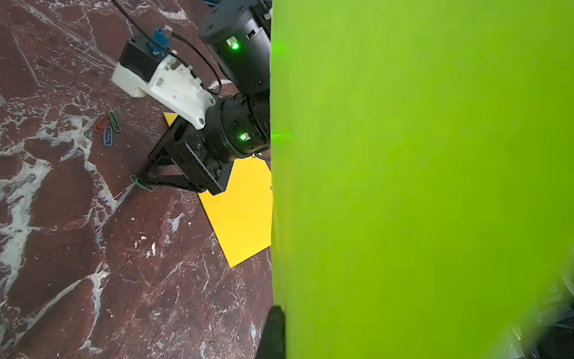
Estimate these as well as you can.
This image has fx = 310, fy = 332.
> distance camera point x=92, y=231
Approximately 29.9 cm
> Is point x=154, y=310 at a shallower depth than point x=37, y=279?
No
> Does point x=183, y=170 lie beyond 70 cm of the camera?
No
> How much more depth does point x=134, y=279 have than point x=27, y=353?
Approximately 7.1 cm
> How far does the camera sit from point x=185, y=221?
Approximately 37.3 cm
